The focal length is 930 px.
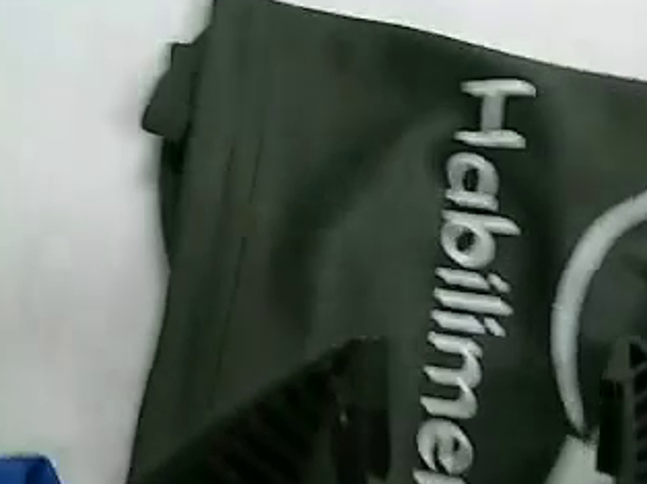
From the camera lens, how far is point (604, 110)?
0.778 ft

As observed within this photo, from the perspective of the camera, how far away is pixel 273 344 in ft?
0.836

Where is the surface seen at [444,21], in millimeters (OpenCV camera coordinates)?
(34, -63, 263)

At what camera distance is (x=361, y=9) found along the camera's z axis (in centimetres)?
26.9

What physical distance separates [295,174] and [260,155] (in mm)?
12

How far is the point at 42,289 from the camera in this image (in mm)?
282

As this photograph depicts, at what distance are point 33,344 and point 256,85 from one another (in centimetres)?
9.8

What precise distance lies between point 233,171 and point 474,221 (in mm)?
70

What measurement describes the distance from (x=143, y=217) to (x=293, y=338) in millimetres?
60

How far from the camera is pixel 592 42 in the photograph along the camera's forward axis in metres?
0.252

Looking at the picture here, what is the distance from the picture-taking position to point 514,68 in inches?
9.87

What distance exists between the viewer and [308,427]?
0.114 m

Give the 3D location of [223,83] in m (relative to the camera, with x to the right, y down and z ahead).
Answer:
(-0.028, -0.045, 0.270)

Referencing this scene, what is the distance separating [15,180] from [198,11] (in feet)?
0.241

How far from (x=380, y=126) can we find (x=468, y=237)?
1.58 inches

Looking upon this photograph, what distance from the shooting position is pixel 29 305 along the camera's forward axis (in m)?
0.282

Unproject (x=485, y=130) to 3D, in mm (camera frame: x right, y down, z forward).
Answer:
(43, -30, 247)

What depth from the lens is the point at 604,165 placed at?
23.0 cm
